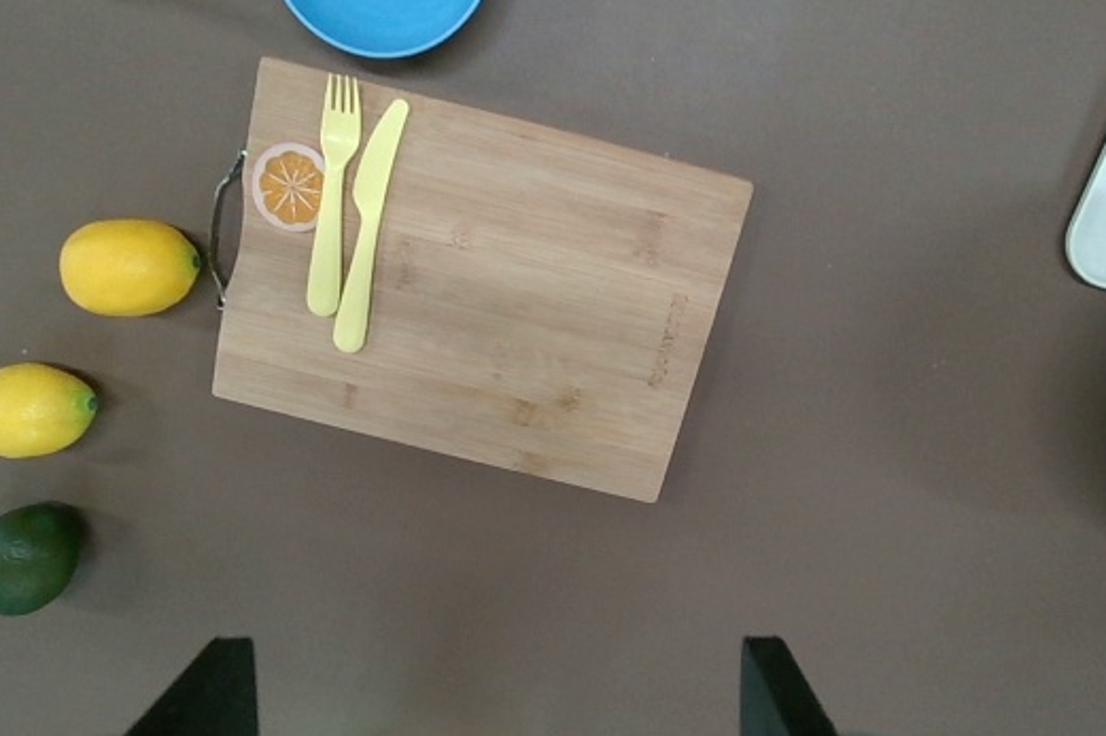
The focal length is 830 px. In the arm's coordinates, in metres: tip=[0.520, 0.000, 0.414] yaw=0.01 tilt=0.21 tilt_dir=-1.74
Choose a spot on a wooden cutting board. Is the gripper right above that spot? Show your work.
Wooden cutting board: at (553, 266)
Where the gripper would land: (560, 258)
Error right in the picture ≈ -0.005 m
Error up in the picture ≈ -0.005 m
Picture right, in the arm's axes = (cos(yaw), sin(yaw)) = (cos(0.01), sin(0.01)) = (1.000, 0.010)
Picture up, in the arm's axes = (-sin(yaw), cos(yaw)) = (-0.010, 1.000)
Move = error right × picture right + error up × picture up = -0.005 × (1.000, 0.010) + (-0.005) × (-0.010, 1.000) = (-0.005, -0.005) m
New position = tip + move = (0.520, 0.000) + (-0.005, -0.005) = (0.515, -0.005) m
Distance to move = √((-0.005)² + (-0.005)²) = 0.007 m
Lined up (within 0.02 m)? 0.007 < 0.02, so yes
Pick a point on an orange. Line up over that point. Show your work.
Orange: at (287, 174)
Where the gripper would land: (560, 258)
Error right in the picture ≈ -0.179 m
Error up in the picture ≈ 0.059 m
Picture right, in the arm's axes = (cos(yaw), sin(yaw)) = (cos(0.01), sin(0.01)) = (1.000, 0.010)
Picture up, in the arm's axes = (-sin(yaw), cos(yaw)) = (-0.010, 1.000)
Move = error right × picture right + error up × picture up = -0.179 × (1.000, 0.010) + 0.059 × (-0.010, 1.000) = (-0.180, 0.057) m
New position = tip + move = (0.520, 0.000) + (-0.180, 0.057) = (0.340, 0.057) m
Distance to move = √((-0.180)² + 0.057²) = 0.189 m
Already lined up (within 0.02 m)? 0.189 ≥ 0.02, so no
